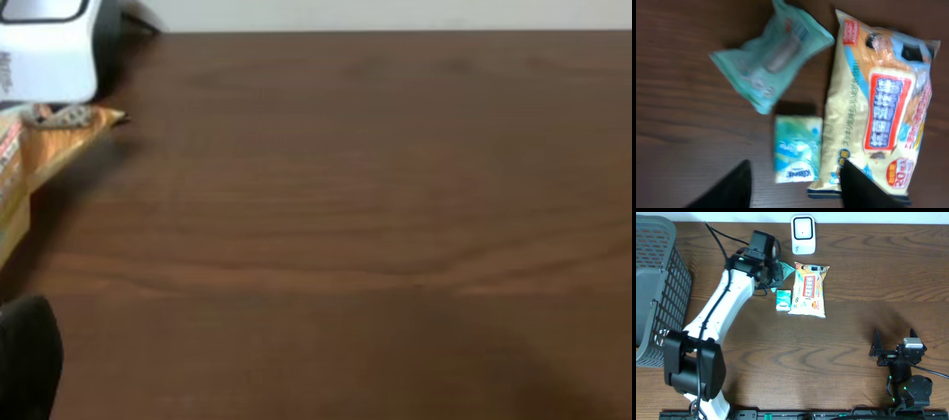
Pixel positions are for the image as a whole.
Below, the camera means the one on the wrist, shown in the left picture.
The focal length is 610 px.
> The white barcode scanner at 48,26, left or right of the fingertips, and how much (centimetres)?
Left 23.9 cm.
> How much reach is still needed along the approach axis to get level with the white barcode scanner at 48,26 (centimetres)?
37.6 cm.
